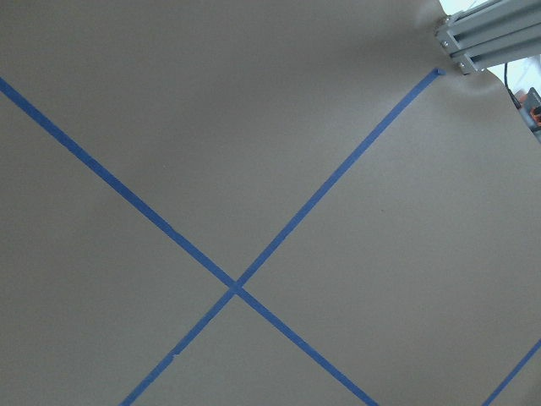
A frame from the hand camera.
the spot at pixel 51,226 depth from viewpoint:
40 centimeters
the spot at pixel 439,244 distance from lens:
50 centimeters
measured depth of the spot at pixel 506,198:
52 centimeters
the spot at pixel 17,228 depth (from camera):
39 centimeters
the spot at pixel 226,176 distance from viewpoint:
43 centimeters
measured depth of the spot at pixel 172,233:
43 centimeters
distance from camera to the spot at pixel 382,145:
47 centimeters
